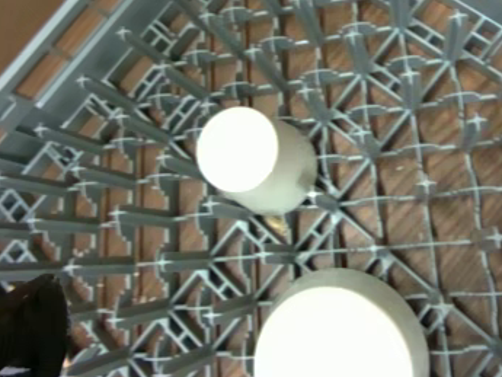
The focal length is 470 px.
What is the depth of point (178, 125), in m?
0.439
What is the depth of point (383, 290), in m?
0.316
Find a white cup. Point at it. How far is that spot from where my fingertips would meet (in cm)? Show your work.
Where the fingertips would meet: pixel (290, 302), depth ≈ 9.5 cm
White cup: pixel (255, 153), depth ≈ 30.9 cm
Ahead = object depth − fingertip depth = 30.9 − 9.5 = 21.4 cm
Right of the fingertips ≈ -2.3 cm
Down from the fingertips ≈ -1.9 cm
Straight-line distance = √(ahead² + right² + down²) = √(21.4² + (-2.3)² + (-1.9)²) = 21.6 cm
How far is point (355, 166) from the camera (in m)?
0.395
